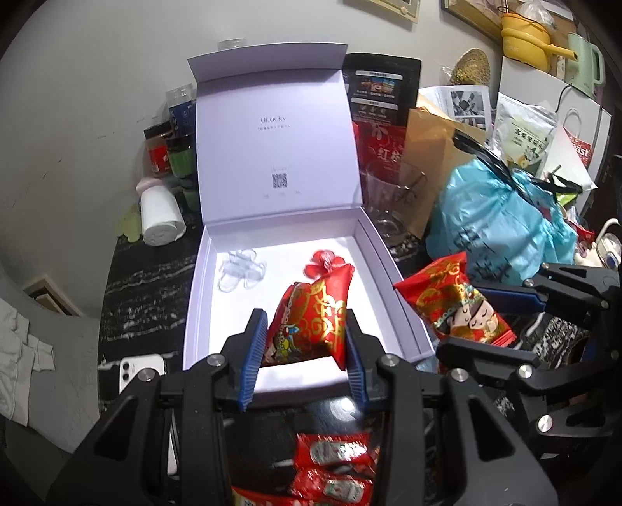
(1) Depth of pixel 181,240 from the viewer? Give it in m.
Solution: 0.382 m.
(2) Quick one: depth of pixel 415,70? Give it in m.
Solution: 0.264 m.
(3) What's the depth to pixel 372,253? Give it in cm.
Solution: 30.9 cm.
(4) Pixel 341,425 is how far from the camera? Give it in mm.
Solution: 188 mm.
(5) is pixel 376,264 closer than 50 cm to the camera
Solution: Yes.
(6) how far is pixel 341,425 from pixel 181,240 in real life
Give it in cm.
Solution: 37.1 cm.
